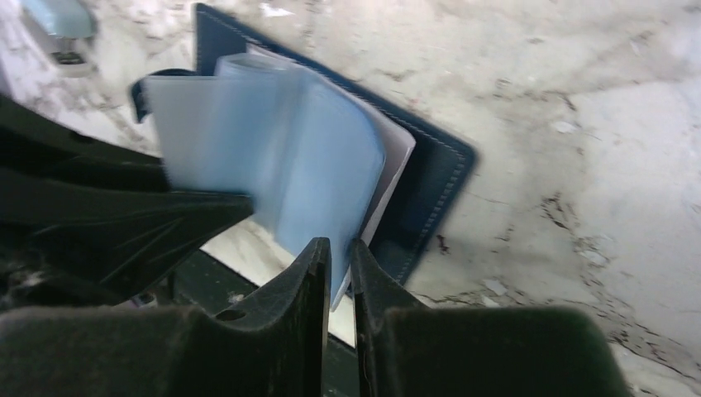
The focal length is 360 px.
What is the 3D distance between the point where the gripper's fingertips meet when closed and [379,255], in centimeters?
2.9

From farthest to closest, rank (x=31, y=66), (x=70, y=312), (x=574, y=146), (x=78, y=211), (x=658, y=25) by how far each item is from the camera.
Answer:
(x=31, y=66), (x=78, y=211), (x=574, y=146), (x=658, y=25), (x=70, y=312)

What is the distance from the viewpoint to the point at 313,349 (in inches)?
3.76

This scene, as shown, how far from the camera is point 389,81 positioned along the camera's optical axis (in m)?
0.140

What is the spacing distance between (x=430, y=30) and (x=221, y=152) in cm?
11.4

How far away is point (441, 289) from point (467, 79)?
0.293ft

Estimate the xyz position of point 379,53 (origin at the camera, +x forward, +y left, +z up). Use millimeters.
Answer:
(139, -11, 57)

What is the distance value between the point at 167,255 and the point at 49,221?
62 millimetres

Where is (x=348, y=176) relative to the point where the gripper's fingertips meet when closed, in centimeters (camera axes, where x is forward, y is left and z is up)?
(0.3, -0.4, 2.9)

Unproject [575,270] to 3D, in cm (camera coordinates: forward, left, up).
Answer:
(12.3, -7.8, -2.4)

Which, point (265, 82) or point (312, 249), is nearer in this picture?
point (312, 249)

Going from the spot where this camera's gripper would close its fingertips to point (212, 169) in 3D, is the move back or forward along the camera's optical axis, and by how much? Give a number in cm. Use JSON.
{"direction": "forward", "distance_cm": 3.4}

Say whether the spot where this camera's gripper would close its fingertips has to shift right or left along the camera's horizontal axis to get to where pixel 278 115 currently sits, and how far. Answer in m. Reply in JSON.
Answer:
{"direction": "left", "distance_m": 0.028}

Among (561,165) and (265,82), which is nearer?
(561,165)

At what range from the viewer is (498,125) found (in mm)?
122

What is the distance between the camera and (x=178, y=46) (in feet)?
0.702

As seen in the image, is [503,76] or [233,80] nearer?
[503,76]

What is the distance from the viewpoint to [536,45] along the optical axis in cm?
10.8

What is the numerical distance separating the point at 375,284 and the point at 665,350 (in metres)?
0.102

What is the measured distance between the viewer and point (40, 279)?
148 mm

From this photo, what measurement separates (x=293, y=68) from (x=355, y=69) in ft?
0.086

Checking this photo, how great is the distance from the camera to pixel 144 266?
0.183 m

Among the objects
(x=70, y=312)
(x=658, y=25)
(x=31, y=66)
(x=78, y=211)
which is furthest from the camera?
(x=31, y=66)

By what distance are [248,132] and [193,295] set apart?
220 millimetres

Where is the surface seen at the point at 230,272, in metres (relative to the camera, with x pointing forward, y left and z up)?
(0.275, 0.094, -0.055)

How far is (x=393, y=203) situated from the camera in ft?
0.516

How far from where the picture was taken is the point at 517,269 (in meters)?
0.136
